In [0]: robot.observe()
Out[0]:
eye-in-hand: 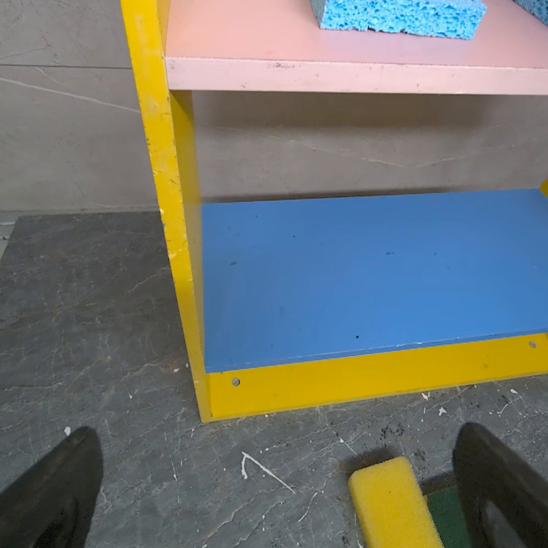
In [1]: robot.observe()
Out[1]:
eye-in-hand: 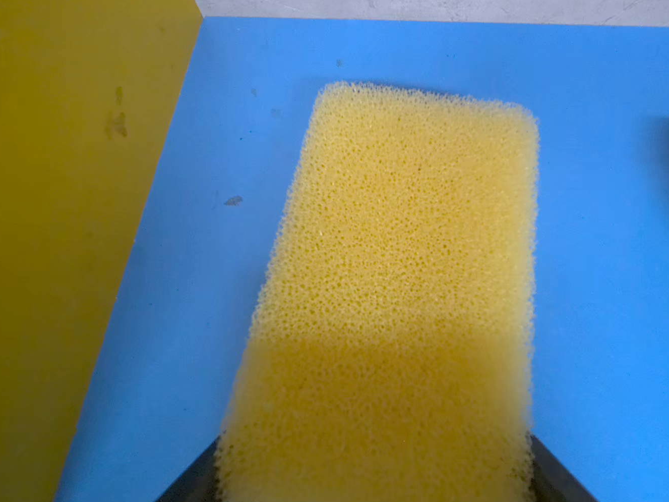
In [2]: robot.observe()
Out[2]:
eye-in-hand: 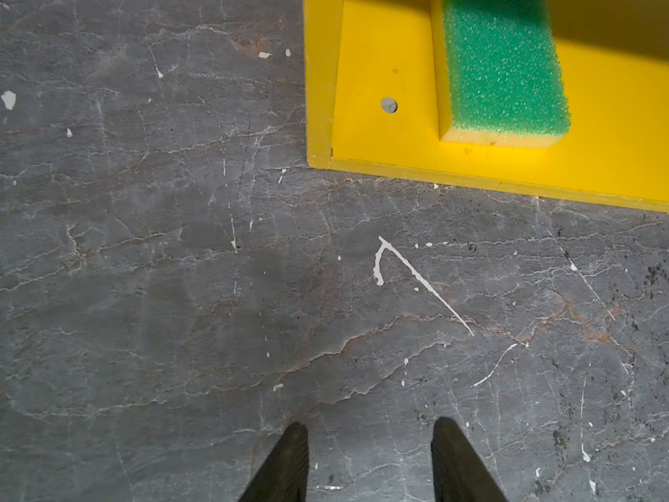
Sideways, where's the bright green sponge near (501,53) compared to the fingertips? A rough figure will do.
right: 8 cm

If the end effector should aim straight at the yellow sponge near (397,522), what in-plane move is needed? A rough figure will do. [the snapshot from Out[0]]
right: 12 cm, then down: 32 cm

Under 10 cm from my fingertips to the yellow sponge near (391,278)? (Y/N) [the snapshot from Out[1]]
Y

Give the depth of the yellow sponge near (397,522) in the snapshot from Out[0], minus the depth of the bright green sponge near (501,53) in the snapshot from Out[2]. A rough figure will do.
19 cm

